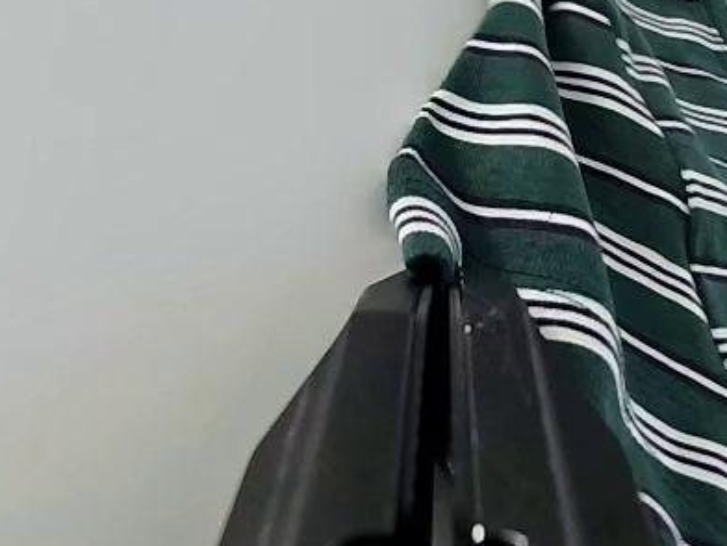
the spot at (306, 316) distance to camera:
4 inches.
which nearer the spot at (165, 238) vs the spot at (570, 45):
The spot at (165, 238).
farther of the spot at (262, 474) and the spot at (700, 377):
The spot at (700, 377).
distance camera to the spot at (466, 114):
4 inches.
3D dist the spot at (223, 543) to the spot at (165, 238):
2 inches.
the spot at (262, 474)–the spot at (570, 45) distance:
5 inches.
